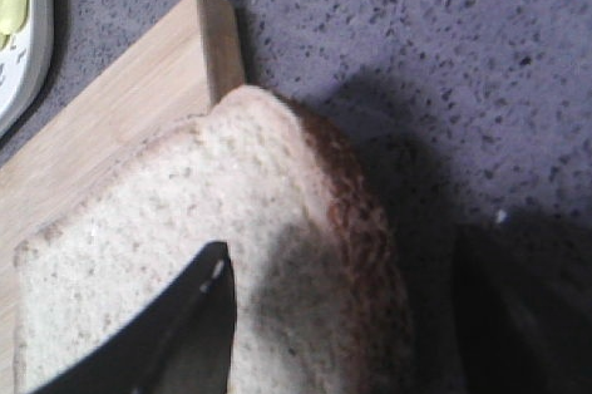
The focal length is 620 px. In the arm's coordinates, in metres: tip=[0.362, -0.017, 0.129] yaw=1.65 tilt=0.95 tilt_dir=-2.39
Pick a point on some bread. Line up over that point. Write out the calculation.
Bread: pixel (260, 176)
Spot straight below the gripper: (351, 280)
Offset right in the image ~ -0.023 m
Offset up in the image ~ 0.023 m
Image right, in the arm's axes = (cos(yaw), sin(yaw)) = (cos(1.65), sin(1.65)) = (-0.079, 0.997)
Image up, in the arm's axes = (-sin(yaw), cos(yaw)) = (-0.997, -0.079)
Move = offset right * image right + offset up * image up = -0.023 * (-0.079, 0.997) + 0.023 * (-0.997, -0.079) = (-0.021, -0.025) m
Target = tip + move = (0.362, -0.017) + (-0.021, -0.025) = (0.341, -0.042) m
Distance to move = sqrt((-0.021)**2 + (-0.025)**2) = 0.033 m
Lined up before moving (within 0.02 m)? 0.033 >= 0.02, so no
